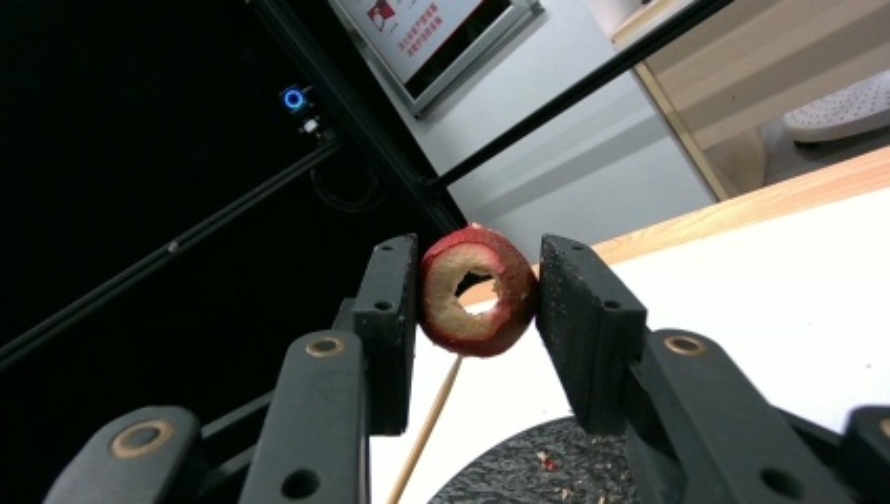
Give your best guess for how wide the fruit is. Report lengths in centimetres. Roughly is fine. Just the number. 3
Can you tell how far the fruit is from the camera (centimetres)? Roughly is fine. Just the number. 11
